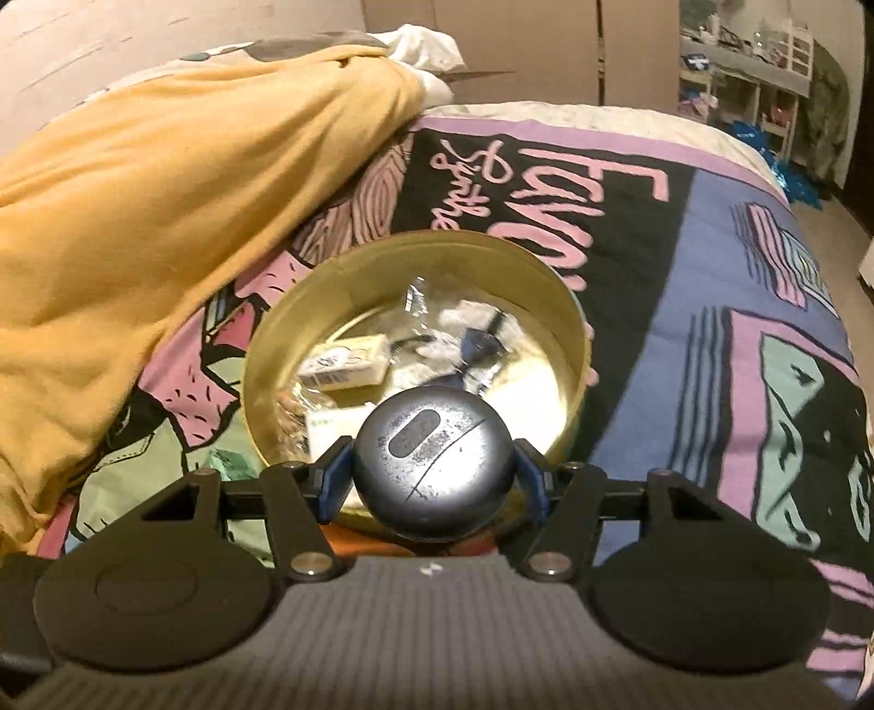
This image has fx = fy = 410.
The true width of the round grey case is 5.1 centimetres.
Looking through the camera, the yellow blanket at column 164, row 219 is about 39.7 centimetres away.
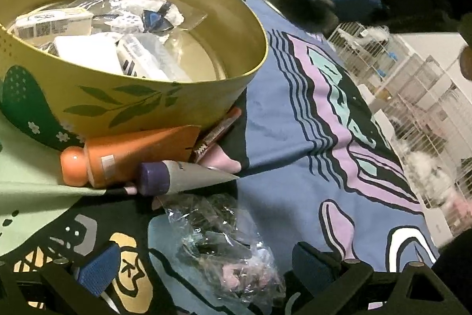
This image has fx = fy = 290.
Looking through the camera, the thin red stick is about 25.3 centimetres away.
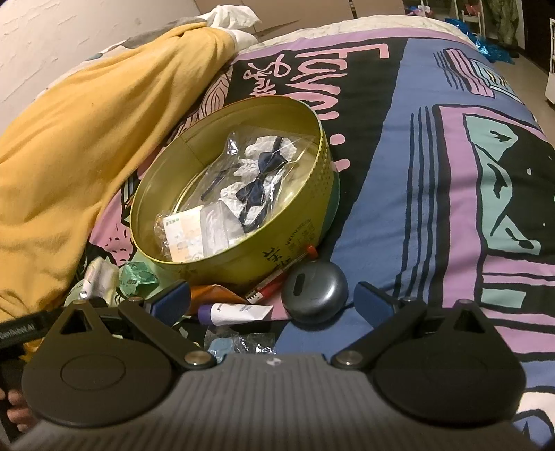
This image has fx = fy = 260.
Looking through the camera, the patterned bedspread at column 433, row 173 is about 24.5 centimetres away.
